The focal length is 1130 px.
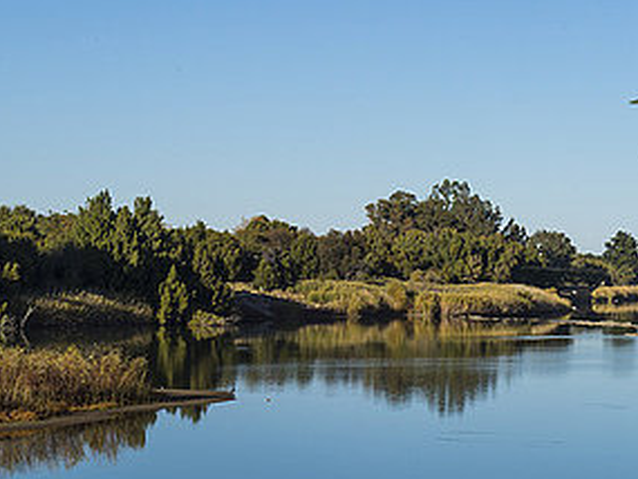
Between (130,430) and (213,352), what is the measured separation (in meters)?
26.7

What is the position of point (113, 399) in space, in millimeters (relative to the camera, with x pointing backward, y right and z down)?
(-33668, -6072, 4730)

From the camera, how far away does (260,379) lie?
146 ft

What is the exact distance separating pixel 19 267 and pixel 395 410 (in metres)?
35.7

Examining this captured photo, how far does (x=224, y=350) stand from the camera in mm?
59007

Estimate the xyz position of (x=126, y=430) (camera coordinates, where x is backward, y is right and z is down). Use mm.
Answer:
(-30346, -5119, 5101)

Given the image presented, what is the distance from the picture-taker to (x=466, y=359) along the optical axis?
182 feet

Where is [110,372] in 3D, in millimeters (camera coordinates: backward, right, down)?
(-33962, -6189, 3970)

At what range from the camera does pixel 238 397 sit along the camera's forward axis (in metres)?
38.7

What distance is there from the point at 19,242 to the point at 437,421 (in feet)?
135

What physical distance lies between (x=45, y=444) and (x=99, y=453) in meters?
1.42

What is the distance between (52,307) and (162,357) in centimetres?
1566

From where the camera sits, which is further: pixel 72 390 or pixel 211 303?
pixel 211 303

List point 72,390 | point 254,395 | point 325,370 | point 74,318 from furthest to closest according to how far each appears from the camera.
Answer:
1. point 74,318
2. point 325,370
3. point 254,395
4. point 72,390

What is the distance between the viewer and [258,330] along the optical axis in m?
78.5

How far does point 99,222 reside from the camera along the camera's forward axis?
76.7 meters

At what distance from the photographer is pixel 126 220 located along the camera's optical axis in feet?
252

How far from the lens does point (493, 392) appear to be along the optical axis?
41.1 m

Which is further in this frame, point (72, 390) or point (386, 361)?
point (386, 361)

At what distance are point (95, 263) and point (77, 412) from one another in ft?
143

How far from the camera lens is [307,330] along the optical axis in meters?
79.6

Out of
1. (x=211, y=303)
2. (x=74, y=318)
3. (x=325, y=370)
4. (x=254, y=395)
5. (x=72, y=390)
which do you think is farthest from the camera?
(x=211, y=303)

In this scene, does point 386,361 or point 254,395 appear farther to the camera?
point 386,361
